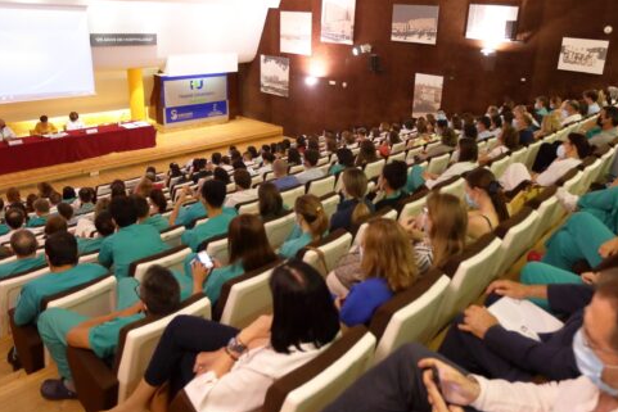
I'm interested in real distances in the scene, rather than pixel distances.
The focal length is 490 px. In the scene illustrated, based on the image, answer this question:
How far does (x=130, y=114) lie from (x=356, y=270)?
14.5 m

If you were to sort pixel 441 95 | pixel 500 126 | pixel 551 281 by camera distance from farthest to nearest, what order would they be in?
pixel 441 95 > pixel 500 126 > pixel 551 281

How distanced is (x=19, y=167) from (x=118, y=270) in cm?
926

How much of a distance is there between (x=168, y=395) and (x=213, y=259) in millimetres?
1059

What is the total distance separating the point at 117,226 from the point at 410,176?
3106 millimetres

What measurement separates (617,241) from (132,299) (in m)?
2.80

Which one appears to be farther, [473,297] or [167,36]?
[167,36]

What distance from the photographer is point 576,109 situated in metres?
8.02

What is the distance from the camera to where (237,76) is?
679 inches

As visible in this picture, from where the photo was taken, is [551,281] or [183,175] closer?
[551,281]

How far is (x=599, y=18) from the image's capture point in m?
9.11

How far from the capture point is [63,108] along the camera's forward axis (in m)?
14.1

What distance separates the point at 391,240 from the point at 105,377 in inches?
62.6

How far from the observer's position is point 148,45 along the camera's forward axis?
43.6 ft

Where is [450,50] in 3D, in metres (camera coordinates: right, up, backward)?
(3.43, 3.76, -11.50)

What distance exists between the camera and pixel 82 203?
7887mm

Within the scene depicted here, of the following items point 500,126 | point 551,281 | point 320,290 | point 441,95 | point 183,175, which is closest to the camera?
point 320,290

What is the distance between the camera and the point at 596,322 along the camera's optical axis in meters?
1.27

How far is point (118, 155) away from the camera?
1294 centimetres

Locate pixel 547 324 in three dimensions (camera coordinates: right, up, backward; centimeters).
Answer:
(112, -55, -227)

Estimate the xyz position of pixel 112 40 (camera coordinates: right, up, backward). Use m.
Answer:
(-4.92, 4.18, -12.45)

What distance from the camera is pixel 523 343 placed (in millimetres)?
1988
